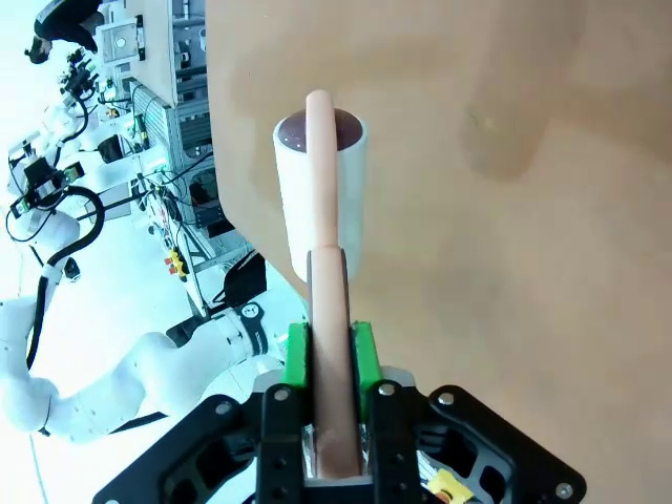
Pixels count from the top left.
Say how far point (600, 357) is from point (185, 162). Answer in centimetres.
170.1 cm
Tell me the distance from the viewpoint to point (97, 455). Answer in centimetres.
220.9 cm
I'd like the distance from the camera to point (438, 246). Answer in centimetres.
34.6 cm
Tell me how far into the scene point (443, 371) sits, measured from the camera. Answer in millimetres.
399 mm
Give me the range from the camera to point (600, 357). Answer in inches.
9.3 in
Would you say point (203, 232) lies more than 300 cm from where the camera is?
no
